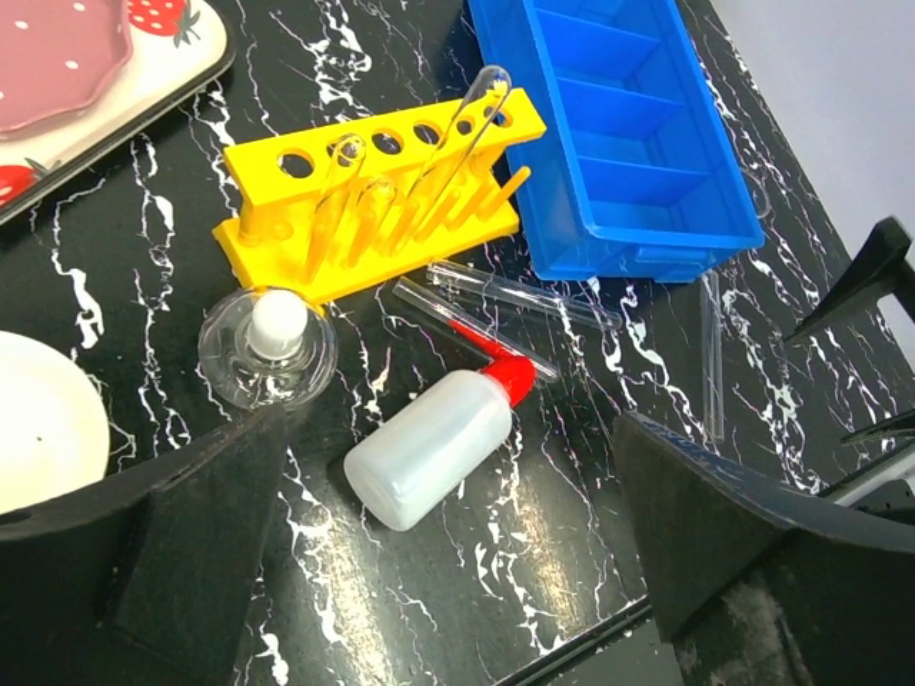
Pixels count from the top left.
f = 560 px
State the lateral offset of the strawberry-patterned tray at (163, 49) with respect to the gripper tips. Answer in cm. Roughly 22.0cm left for the strawberry-patterned tray at (163, 49).
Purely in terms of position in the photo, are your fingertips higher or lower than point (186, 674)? The fingertips are higher in the photo.
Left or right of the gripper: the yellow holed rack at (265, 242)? I'm going with left.
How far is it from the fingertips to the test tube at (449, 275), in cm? Estimated at 30.5cm.
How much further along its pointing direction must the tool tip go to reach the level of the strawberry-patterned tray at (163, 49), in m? The strawberry-patterned tray at (163, 49): 0.351m.
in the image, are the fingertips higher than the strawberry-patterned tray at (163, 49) No.
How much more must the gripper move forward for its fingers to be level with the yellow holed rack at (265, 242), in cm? I'd say 21.8cm.
